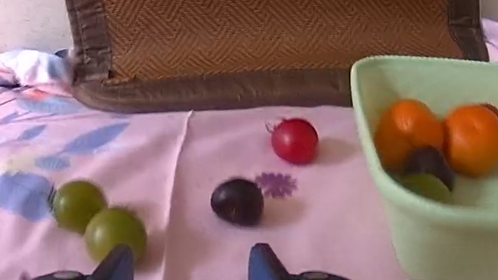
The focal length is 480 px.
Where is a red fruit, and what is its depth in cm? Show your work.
Position in the image: (293, 138)
Opposite edges: (271, 141), (317, 141)
Apparent size = 317 - 271 = 46 px
Real size ≈ 2.7 cm
Depth = focal length · real size / apparent size = 480 · 2.7 / 46 = 28.2 cm
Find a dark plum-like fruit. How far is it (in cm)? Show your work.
Position in the image: (236, 201)
Opposite edges: (212, 196), (263, 206)
Apparent size = √((263 - 212)² + (206 - 196)²) = 52 px
Real size ≈ 2.5 cm
Depth = focal length · real size / apparent size = 480 · 2.5 / 52 = 23.1 cm
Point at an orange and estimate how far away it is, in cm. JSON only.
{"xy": [476, 141], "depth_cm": 22.2}
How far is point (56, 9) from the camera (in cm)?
43.1
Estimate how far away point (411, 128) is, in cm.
22.7
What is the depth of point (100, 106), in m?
0.37
